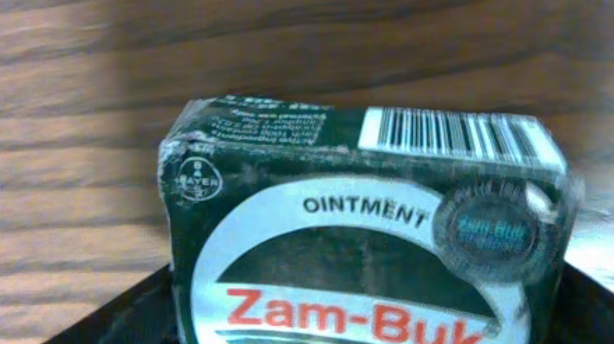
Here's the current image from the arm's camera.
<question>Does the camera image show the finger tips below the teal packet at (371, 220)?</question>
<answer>Yes</answer>
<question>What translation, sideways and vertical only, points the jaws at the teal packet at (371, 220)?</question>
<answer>Right by 0.002 m, then up by 0.029 m</answer>
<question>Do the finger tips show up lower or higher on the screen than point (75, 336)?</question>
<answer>Higher</answer>
